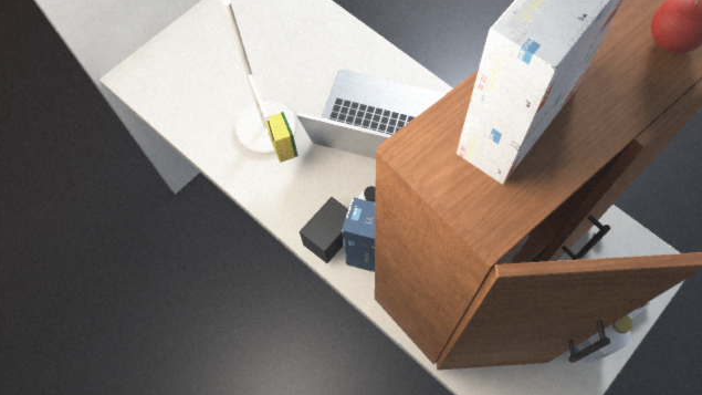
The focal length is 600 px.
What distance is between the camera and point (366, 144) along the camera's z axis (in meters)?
1.245

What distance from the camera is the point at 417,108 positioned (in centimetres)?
138.6

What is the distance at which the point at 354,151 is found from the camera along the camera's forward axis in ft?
4.365

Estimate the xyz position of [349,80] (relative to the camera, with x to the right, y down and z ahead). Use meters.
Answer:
(-0.002, -0.273, 1.424)

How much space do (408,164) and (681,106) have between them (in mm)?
320

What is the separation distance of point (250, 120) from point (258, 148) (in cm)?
7.7

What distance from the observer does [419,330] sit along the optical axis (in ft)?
3.472

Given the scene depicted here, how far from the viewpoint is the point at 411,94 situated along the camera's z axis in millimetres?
1403

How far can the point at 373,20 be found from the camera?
2.291m

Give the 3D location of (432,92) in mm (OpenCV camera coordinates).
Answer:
(191, -243, 1404)

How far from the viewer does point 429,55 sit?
2.217m

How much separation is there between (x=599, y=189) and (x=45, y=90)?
203.2 cm

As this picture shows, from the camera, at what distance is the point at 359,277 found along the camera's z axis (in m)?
1.236

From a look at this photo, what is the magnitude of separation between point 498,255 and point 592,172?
0.144 meters

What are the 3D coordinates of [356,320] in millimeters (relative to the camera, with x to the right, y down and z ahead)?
(17, 373, 1819)

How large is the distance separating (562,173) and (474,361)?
0.543 meters

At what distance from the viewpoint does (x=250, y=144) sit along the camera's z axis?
135.8 centimetres
